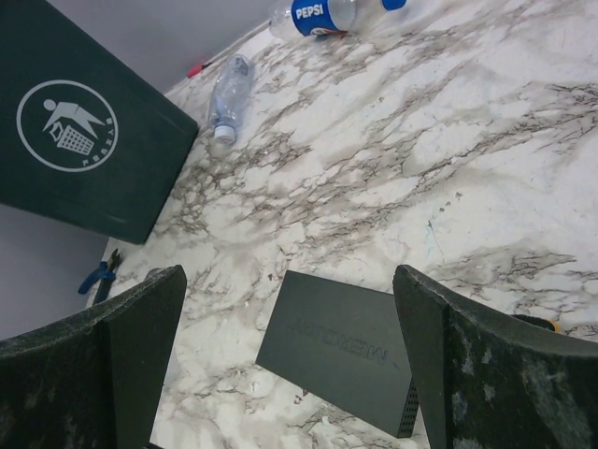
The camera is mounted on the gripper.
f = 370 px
Check whether the width of the bottle seen at x=234, y=83 is under 0.1 metres. Yes
